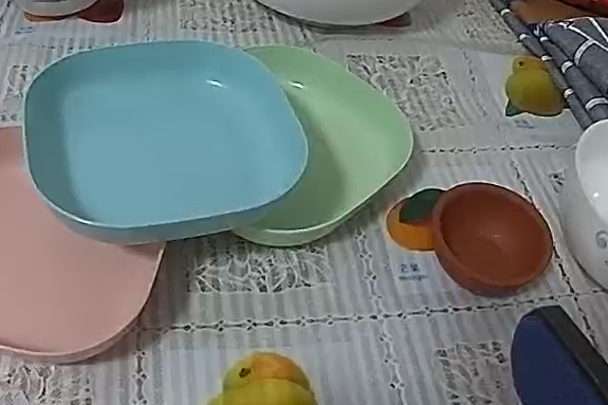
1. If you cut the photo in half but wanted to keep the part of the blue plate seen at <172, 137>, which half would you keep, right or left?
left
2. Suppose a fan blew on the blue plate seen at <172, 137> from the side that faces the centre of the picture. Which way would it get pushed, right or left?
left
